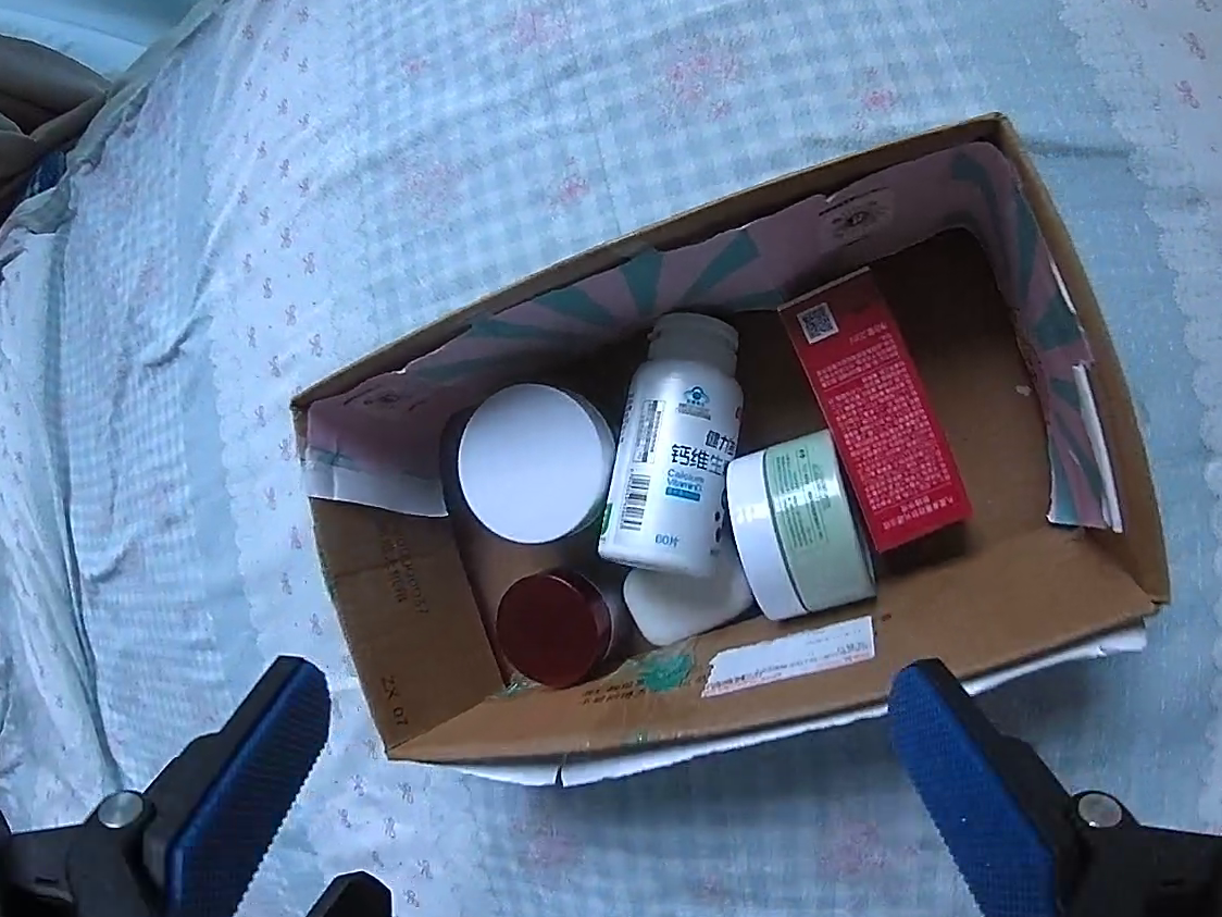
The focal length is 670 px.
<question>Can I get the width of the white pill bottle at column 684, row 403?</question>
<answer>4.5 centimeters</answer>
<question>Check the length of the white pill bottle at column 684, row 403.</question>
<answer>10.5 centimeters</answer>
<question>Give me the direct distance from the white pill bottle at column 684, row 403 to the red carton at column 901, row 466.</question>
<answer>8.6 centimeters</answer>
